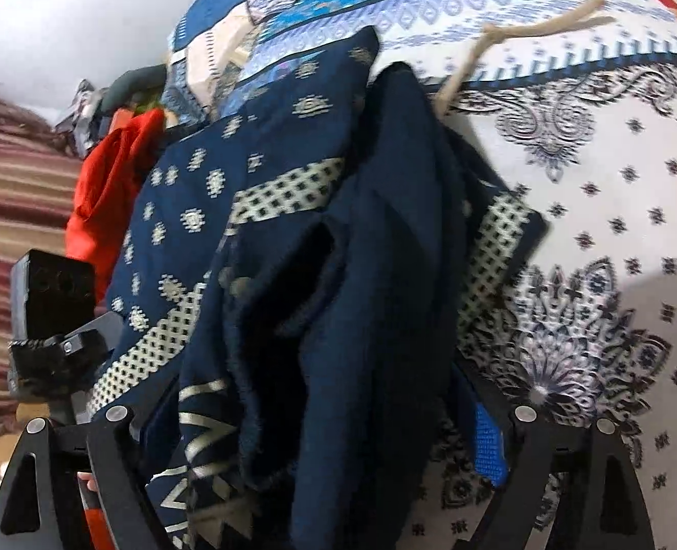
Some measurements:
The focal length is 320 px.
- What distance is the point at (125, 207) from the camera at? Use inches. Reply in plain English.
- Measured from the camera, the point at (125, 207) is 12.4 in away.
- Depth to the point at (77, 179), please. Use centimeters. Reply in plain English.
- From the viewpoint of this photo, the point at (77, 179) is 134.4 cm away.
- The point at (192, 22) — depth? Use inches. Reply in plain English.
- Relative to the camera, the point at (192, 22) sits at a depth of 16.9 in.
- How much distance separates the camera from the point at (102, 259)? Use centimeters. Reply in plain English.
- The camera sees the point at (102, 259) at a depth of 35.1 cm.
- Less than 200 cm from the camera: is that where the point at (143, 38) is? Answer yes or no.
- Yes.
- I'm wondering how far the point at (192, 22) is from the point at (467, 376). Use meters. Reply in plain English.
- The distance separating the point at (467, 376) and the point at (192, 22) is roughly 0.716 m.
